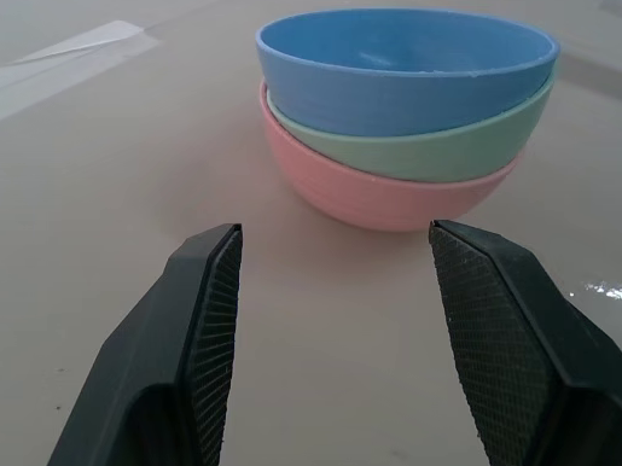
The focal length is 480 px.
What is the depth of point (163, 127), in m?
0.31
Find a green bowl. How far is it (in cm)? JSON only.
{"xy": [471, 151], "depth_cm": 19.7}
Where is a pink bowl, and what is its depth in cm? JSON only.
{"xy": [361, 199], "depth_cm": 21.5}
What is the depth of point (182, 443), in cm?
6.1
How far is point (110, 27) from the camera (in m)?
0.41
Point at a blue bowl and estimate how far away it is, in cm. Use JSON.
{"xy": [354, 73], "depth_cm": 17.9}
